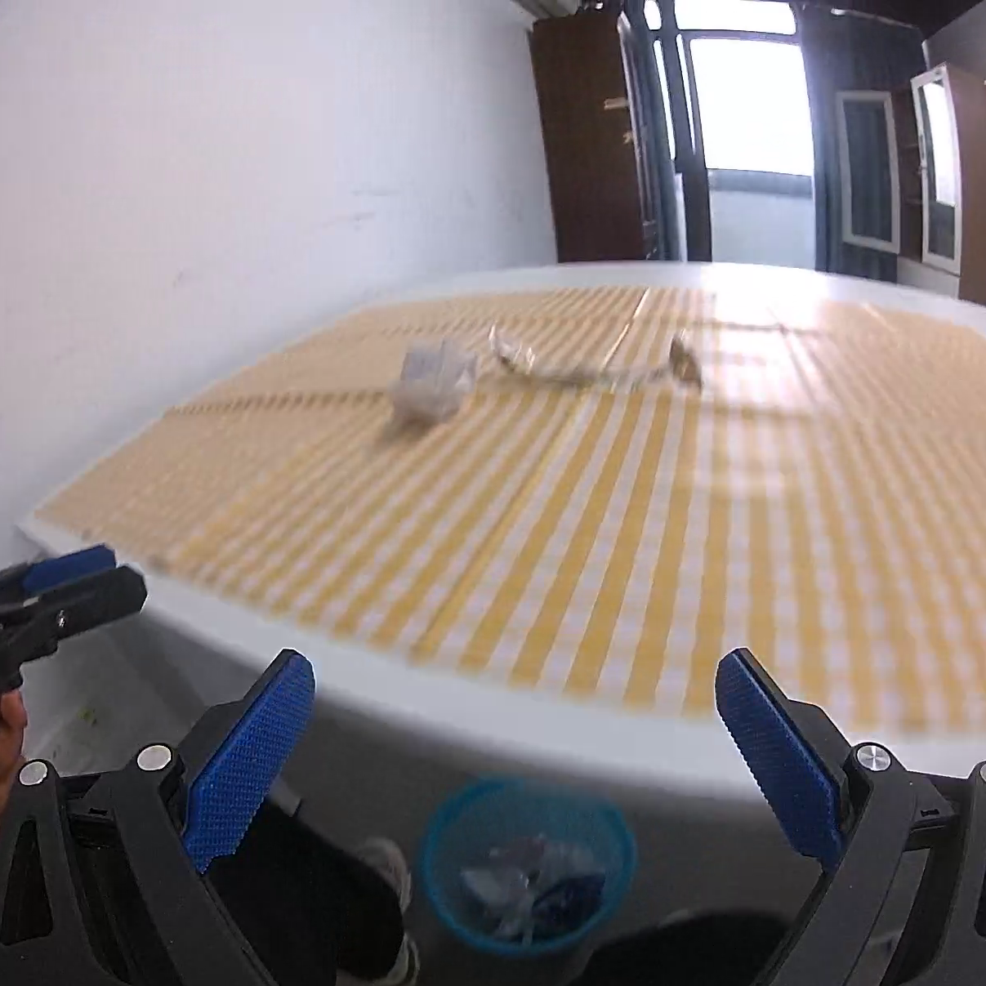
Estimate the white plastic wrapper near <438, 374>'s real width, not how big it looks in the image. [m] Just about 0.055 m.
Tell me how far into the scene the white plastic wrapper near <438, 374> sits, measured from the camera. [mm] It's about 359 mm away.
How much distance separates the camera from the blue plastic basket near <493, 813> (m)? Close to 0.635 m.
